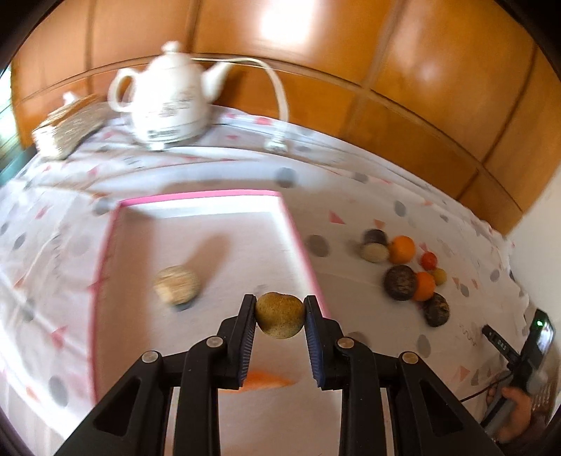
Q1. Tell me how far into the scene the patterned tablecloth at pixel <351, 196> sits, measured from the camera. (in cm) Leave out the unit.
A1. 32.9

Q2. Tell me how far into the scene the surface at <167, 81> sits, measured from the camera. (in cm) Leave out the unit.
A2. 23.2

Q3. Tell me how far into the scene the surface at <394, 271> sits, measured from the camera. (in cm) Leave out the unit.
A3. 22.8

Q4. Tell me how far into the scene the surface at <109, 152> sits, measured from the camera. (in cm) Leave out the unit.
A4. 28.2

Q5. Tell me how far into the scene the surface at <309, 226> sits, measured from the camera. (in cm) Leave out the unit.
A5. 26.4

